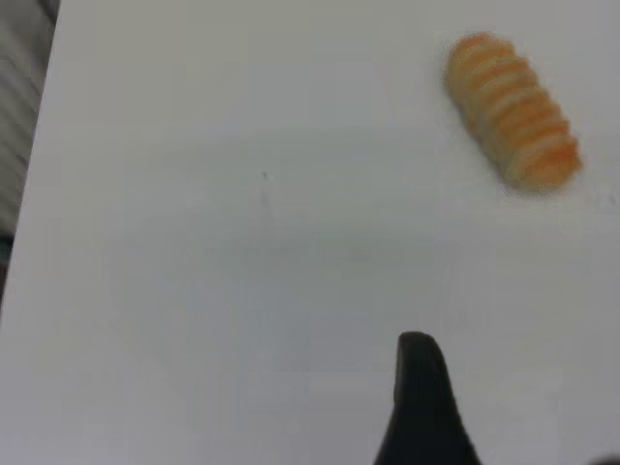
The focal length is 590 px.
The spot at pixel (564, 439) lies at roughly 0.403m from the camera.
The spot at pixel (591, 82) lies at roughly 0.510m from the camera.
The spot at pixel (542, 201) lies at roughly 0.472m from the camera.
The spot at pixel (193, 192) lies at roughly 0.495m from the camera.
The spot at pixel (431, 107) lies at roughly 0.512m from the camera.
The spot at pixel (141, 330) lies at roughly 0.452m from the camera.
